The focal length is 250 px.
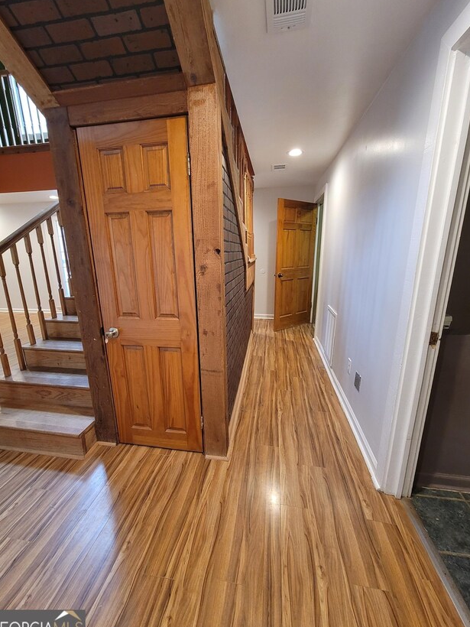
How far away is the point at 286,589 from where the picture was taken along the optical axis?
1.00m

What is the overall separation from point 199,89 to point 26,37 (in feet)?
2.66

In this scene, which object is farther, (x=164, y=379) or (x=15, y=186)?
(x=15, y=186)

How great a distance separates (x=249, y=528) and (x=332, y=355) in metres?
1.87

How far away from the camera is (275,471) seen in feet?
5.11

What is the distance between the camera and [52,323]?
2281 mm

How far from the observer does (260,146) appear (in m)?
2.60

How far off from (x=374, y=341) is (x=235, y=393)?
1180 mm

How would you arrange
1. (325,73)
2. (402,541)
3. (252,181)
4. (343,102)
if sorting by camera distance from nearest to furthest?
(402,541)
(325,73)
(343,102)
(252,181)

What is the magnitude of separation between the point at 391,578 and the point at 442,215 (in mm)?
1552

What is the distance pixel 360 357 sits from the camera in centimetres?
187

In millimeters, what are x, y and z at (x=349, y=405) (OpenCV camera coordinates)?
(947, 768, 2047)

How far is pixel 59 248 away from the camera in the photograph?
523 cm

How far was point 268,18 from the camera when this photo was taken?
3.71ft

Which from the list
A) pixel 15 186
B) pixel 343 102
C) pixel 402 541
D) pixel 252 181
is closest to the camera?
pixel 402 541

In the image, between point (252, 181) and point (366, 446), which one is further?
point (252, 181)

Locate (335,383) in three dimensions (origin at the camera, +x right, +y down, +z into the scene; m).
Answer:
(1.01, 0.71, 2.50)

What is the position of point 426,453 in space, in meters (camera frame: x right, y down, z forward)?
(1.10, 0.81, 1.42)

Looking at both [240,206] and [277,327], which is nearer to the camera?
[240,206]

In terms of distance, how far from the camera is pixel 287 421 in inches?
79.6

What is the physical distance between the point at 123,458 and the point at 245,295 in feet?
6.31

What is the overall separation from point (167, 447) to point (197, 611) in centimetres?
89

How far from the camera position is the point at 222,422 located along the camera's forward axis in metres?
1.60
